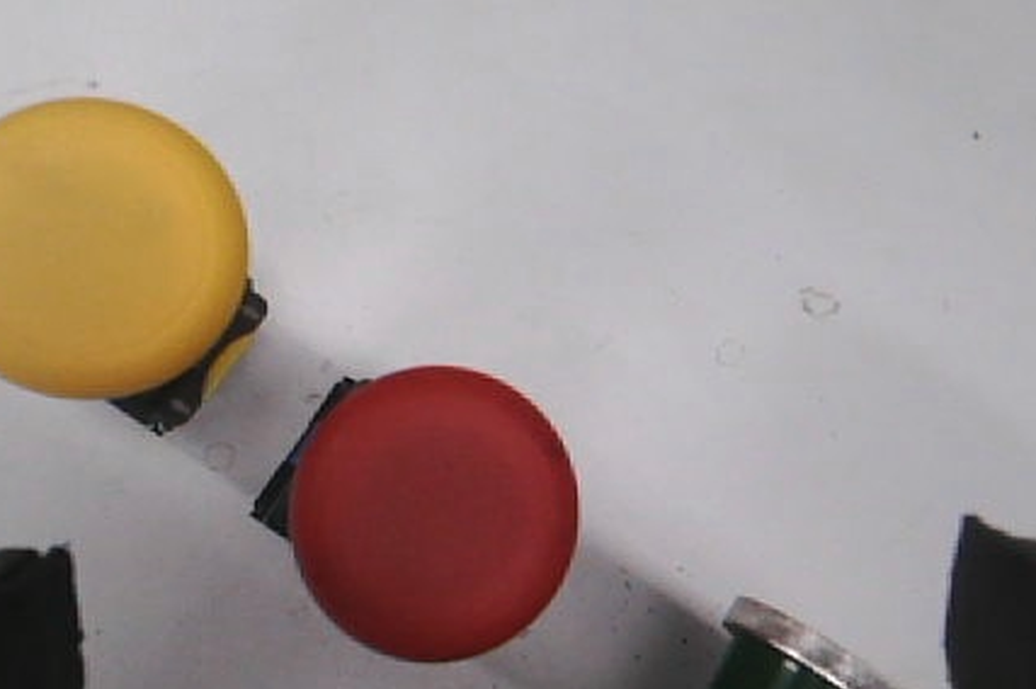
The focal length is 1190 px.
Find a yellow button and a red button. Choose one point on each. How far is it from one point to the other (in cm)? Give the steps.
Yellow button: pixel (88, 231), depth: about 15.0 cm
Red button: pixel (433, 493), depth: about 15.6 cm
Gap in the image plane: about 5.4 cm
Depth gap = 15.6 - 15.0 = 0.6 cm
Straight-line distance = sqrt(gap in the image plane^2 + depth gap^2) = sqrt(5.4^2 + 0.6^2) = 5.4 cm
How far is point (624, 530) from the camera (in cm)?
23.8
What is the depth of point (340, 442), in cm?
15.5
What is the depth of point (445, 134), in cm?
23.9
